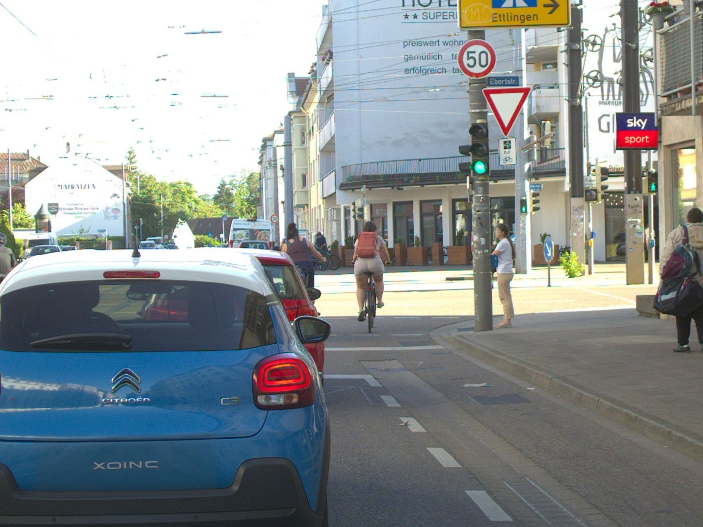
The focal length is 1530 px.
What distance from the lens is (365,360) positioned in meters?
19.7

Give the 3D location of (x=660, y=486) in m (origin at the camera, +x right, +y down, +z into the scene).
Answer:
(1.89, 1.36, 9.39)

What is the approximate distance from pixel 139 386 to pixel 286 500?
2.43ft

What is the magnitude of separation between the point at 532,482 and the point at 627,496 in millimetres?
857

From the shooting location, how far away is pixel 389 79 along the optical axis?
73.8 meters

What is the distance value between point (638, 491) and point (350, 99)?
215ft

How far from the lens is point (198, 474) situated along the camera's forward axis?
5.97m

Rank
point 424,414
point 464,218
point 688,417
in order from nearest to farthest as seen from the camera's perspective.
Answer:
point 688,417
point 424,414
point 464,218

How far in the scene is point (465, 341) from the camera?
22129 millimetres

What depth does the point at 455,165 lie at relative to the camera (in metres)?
74.2

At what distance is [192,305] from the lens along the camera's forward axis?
6379mm

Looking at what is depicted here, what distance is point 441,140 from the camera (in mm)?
74106

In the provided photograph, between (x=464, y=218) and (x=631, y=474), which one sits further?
(x=464, y=218)

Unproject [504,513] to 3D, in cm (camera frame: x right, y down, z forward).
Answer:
(87, 141, 869)

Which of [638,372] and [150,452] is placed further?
[638,372]

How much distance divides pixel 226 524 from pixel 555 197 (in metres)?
62.4

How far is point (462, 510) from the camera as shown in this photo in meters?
8.79

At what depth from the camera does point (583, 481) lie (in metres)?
9.74

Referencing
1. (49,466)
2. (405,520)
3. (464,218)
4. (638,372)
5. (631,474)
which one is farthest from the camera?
(464,218)

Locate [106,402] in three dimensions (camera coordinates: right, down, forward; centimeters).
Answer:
(-97, 55, 606)

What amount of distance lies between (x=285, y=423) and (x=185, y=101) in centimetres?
4019

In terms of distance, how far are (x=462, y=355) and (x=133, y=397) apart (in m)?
14.3

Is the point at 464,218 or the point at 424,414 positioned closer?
the point at 424,414
